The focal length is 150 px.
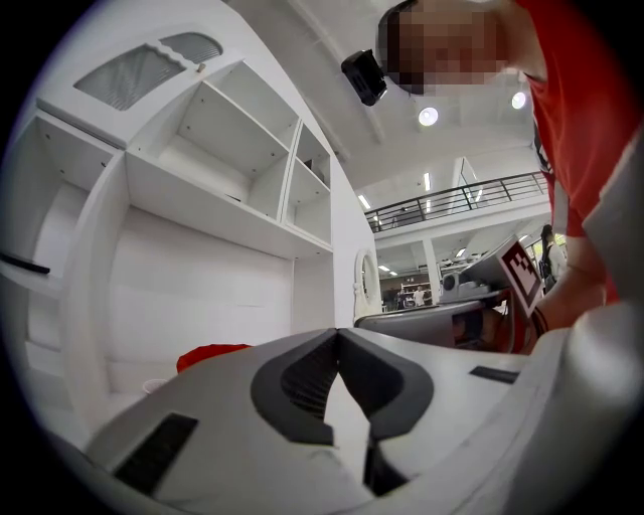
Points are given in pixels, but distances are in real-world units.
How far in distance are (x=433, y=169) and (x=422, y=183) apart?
564mm

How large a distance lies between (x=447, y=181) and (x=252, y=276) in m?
5.72

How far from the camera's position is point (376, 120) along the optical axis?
320.2 cm

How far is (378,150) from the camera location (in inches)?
150.55

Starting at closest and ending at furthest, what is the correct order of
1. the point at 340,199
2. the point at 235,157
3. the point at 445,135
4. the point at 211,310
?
the point at 211,310 → the point at 235,157 → the point at 340,199 → the point at 445,135

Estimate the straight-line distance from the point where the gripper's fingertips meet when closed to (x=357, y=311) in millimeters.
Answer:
1271

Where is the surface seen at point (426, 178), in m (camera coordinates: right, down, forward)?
(3.091, -2.444, 3.937)

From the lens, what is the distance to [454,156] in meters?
3.20

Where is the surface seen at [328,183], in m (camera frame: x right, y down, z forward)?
(0.007, -0.365, 0.712)

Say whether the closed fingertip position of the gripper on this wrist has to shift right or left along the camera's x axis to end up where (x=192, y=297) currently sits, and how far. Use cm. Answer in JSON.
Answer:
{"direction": "left", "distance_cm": 41.0}

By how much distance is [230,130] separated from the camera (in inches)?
14.05

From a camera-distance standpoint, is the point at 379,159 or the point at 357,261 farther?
the point at 379,159

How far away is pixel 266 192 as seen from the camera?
48.3 centimetres

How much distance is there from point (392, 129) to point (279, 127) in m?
4.48

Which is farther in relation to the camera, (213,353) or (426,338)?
(213,353)

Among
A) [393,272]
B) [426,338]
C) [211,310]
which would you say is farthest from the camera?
[393,272]

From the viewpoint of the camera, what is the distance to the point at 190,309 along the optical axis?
34.5cm

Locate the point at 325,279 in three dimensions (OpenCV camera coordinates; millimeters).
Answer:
(-6, 91, 606)

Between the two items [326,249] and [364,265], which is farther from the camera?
[364,265]

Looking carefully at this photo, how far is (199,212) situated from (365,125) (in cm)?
487.9

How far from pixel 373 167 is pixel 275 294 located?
4.86 metres

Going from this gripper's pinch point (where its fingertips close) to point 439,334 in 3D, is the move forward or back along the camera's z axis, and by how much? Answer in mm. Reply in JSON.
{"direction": "back", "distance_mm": 24}

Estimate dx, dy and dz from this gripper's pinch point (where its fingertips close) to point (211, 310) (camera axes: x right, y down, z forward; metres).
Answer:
(-0.375, 0.118, 0.290)

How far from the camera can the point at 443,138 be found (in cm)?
300.2

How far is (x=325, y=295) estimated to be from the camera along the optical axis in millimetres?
589

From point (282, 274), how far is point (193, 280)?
36.6 cm

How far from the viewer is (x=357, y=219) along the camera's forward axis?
178.1cm
